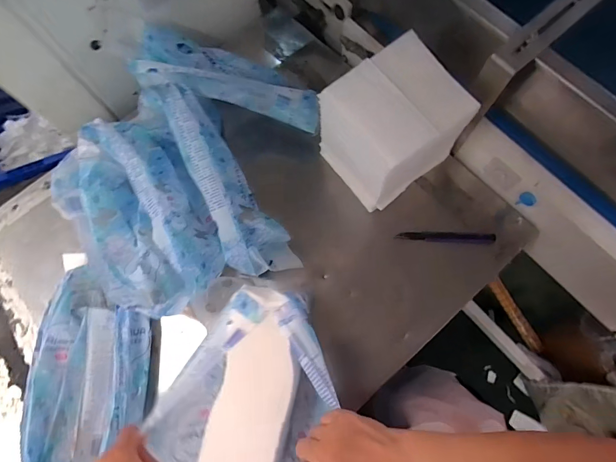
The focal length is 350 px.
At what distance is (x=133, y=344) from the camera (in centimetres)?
57.3

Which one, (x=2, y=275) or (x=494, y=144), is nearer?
(x=494, y=144)

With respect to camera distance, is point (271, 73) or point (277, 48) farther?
point (277, 48)

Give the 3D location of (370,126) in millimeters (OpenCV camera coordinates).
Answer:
(85, -142, 481)

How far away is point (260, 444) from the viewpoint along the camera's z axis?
40.9cm

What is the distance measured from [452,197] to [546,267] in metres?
0.238

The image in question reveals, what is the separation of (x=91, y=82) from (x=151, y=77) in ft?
0.566

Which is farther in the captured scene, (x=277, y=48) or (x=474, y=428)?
(x=277, y=48)

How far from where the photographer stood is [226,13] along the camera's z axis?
746mm

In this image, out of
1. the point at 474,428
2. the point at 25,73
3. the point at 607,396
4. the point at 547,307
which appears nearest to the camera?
the point at 474,428

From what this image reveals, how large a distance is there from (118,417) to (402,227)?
1.764ft

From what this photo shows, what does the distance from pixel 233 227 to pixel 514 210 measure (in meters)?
0.480

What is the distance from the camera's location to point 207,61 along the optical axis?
64.2cm

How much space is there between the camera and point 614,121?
42.0 cm

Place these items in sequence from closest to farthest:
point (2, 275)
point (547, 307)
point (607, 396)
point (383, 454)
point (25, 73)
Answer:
point (383, 454), point (25, 73), point (2, 275), point (607, 396), point (547, 307)

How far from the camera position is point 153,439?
45.5cm

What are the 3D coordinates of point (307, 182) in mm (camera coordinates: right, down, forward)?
(-1, -99, 713)

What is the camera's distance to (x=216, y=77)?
0.589m

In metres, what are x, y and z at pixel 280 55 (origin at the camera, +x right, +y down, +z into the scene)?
(-0.056, -0.362, 0.729)

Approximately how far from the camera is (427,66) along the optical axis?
1.655 feet

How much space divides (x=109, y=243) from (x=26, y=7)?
366 millimetres

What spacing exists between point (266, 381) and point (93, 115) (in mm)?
620

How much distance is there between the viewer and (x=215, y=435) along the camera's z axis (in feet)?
1.369
